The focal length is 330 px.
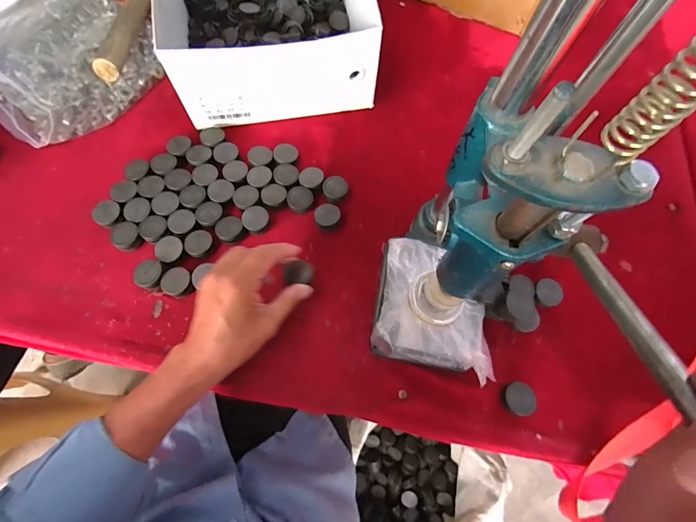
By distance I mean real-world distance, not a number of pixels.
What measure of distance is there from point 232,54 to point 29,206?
351mm

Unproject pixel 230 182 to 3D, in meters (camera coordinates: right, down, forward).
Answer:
(-0.154, -0.103, 0.436)

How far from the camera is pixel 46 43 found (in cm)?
47.5

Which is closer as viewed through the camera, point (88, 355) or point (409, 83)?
point (88, 355)

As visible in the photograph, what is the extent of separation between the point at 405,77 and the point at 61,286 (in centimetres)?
57.0

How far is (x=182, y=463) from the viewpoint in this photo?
0.391 meters

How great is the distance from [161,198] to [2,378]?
1.609 ft

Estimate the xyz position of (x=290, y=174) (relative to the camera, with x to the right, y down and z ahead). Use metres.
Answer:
(-0.077, -0.116, 0.445)

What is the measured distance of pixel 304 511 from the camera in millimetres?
395

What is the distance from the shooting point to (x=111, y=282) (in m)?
0.402

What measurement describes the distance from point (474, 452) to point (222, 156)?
669 millimetres

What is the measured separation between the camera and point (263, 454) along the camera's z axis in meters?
0.427

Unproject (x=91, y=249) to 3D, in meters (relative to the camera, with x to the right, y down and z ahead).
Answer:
(-0.314, -0.014, 0.409)

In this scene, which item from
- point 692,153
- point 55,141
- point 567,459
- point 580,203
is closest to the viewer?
point 580,203

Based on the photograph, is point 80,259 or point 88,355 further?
point 80,259

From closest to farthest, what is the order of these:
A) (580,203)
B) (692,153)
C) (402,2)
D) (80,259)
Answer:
(580,203), (80,259), (692,153), (402,2)

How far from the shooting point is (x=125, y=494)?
29.1cm

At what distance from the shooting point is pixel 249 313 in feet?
0.992

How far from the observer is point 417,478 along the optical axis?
2.310 ft

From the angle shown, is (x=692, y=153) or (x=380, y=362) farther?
(x=692, y=153)

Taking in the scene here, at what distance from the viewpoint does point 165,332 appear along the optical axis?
14.88 inches

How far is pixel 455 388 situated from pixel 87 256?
0.461m
